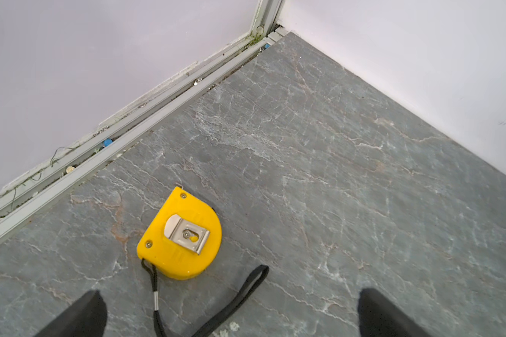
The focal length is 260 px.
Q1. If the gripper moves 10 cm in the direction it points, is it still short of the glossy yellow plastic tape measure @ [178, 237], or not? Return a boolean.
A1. False

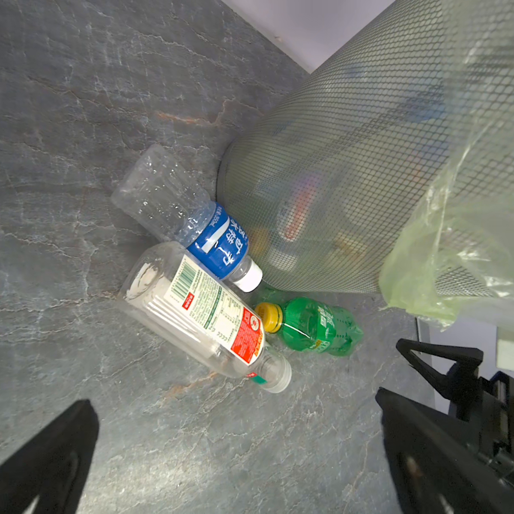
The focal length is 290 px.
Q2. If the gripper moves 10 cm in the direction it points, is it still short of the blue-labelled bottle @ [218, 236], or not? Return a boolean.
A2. True

